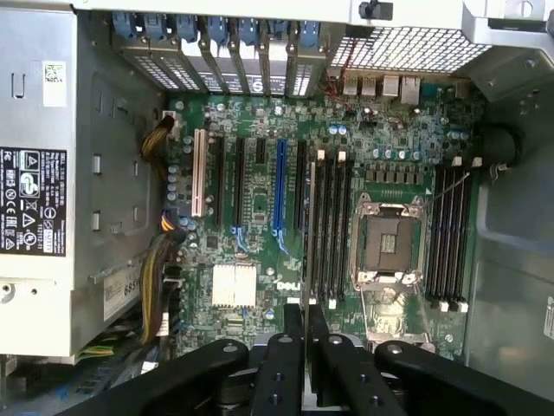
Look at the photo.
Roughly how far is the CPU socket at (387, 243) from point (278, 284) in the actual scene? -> 12.1cm
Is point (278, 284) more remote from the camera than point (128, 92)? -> yes
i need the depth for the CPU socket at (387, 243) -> 35.3cm
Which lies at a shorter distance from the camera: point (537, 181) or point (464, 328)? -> point (537, 181)
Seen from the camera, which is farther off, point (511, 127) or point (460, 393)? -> point (511, 127)
